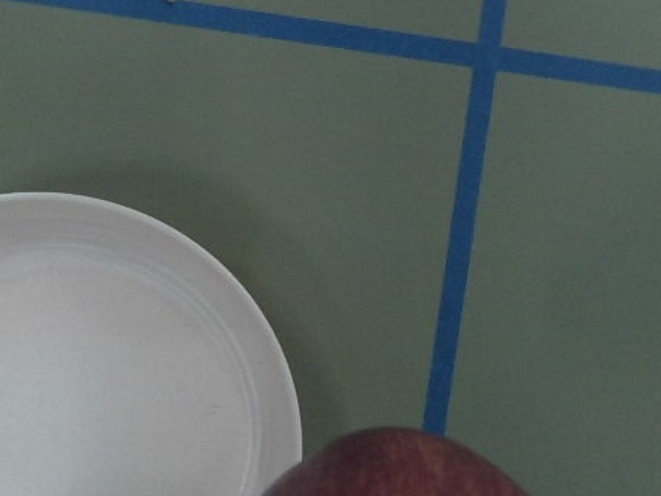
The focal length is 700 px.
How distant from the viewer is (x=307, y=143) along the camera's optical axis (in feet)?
0.986

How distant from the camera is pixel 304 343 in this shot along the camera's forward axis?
30.6 centimetres

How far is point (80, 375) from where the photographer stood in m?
0.298

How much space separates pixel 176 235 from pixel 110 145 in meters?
0.055

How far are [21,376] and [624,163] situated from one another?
0.275 m

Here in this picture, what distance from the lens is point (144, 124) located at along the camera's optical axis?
299mm

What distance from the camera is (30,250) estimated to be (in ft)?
0.955

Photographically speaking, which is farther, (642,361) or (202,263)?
(642,361)

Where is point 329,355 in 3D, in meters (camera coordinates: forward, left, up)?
(0.306, 0.000, -0.047)

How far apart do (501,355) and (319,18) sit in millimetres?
166

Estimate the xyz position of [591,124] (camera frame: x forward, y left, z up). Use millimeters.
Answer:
(302, -113, 54)

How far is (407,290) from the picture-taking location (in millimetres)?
305

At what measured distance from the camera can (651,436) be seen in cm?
31.0

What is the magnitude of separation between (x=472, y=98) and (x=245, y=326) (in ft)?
0.450

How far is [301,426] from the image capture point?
307mm

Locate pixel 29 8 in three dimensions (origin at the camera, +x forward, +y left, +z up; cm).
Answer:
(29.6, 12.6, 10.1)

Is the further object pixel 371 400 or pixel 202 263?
pixel 371 400

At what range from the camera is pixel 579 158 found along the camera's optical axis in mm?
302

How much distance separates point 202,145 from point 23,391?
129mm

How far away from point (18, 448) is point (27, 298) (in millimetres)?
65
